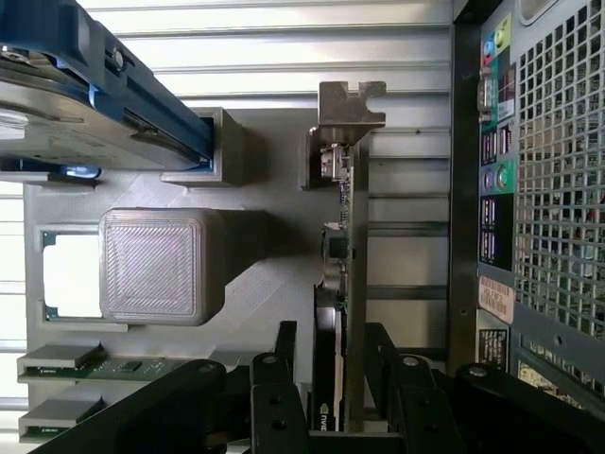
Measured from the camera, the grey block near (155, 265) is 87 mm away.
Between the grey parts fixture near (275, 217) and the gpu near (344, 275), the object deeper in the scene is the grey parts fixture.
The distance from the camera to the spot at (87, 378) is 210 mm.
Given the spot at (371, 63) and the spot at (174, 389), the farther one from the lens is the spot at (371, 63).
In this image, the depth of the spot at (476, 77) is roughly 206 mm.
